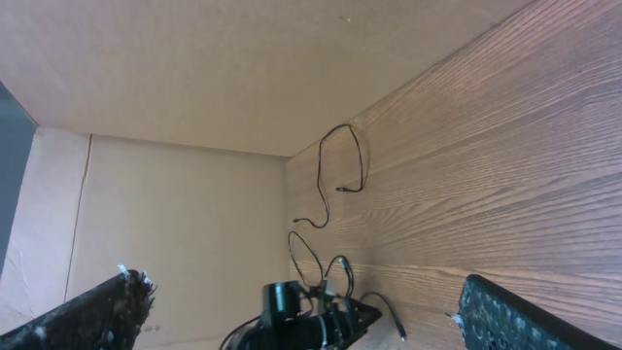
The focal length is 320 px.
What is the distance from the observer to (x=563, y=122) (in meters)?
0.408

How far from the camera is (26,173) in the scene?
879mm

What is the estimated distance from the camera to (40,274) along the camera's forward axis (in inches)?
33.31

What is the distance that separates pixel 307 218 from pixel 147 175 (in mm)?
540

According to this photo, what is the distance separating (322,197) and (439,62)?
0.513 m

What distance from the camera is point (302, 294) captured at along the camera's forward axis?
0.609m

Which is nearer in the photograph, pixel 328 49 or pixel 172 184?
pixel 328 49

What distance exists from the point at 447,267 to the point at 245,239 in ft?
2.418

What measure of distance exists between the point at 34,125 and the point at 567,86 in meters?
1.233

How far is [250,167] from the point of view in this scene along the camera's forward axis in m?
1.182

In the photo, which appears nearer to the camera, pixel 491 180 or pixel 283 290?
pixel 491 180

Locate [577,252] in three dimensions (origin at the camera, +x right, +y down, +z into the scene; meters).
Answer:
(0.332, 0.097, 0.384)

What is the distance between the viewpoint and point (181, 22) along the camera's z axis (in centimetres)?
48.0

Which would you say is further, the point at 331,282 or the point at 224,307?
the point at 224,307

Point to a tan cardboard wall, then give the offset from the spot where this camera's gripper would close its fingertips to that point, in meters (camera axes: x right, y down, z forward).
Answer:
[175, 194], offset (-0.442, 0.036, 0.952)

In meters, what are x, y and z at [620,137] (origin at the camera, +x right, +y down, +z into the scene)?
(0.357, -0.041, 0.358)

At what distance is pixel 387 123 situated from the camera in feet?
2.364

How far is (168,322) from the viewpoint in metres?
0.957
